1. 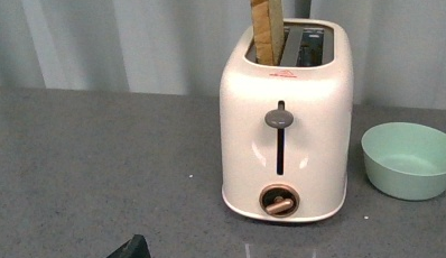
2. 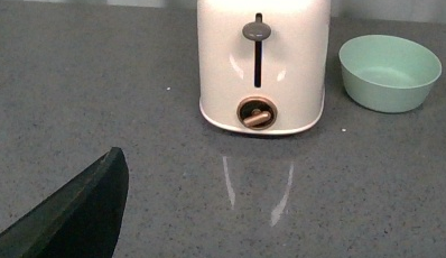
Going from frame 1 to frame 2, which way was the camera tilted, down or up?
Down
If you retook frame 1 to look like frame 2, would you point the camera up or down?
Down
